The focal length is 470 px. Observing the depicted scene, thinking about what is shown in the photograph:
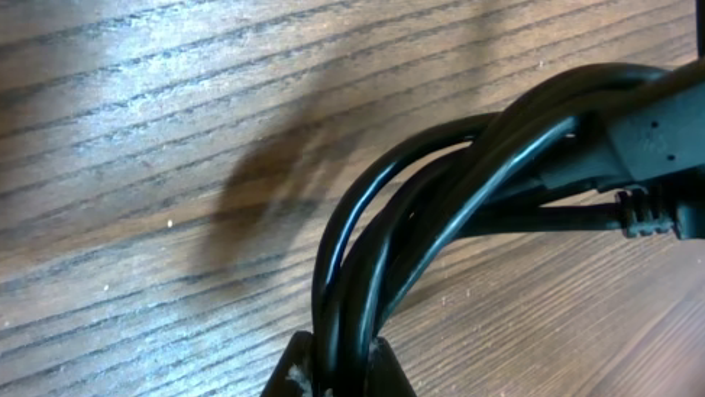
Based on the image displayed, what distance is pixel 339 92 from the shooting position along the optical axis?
124mm

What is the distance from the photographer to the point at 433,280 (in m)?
0.167

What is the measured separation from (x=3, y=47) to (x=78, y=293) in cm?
5.1

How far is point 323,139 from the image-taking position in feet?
0.411

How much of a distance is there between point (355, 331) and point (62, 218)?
64 millimetres

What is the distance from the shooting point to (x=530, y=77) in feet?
0.542

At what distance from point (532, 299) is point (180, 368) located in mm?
151

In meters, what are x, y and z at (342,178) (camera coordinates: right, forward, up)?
(-0.003, 0.132, 0.005)

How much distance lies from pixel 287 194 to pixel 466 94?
6.8 cm

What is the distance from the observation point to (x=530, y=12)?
0.156 meters

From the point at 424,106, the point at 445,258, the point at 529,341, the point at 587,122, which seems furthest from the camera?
the point at 529,341

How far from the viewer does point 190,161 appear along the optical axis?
107 millimetres

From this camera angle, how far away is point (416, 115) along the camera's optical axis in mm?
141

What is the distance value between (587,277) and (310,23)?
0.189 m

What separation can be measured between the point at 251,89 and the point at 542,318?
17.4 cm

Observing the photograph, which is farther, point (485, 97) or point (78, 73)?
point (485, 97)

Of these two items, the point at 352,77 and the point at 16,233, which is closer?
the point at 16,233

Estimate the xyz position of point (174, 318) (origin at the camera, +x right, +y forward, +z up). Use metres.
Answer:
(-0.044, 0.116, -0.029)

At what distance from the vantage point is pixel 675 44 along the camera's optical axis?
0.216m

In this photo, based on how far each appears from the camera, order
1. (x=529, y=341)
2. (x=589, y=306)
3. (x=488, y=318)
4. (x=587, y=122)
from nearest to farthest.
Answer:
(x=587, y=122), (x=488, y=318), (x=529, y=341), (x=589, y=306)

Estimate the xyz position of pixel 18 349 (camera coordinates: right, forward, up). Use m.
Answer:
(-0.070, 0.098, -0.032)

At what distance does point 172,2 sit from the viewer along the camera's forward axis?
96 millimetres

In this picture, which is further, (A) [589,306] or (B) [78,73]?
(A) [589,306]
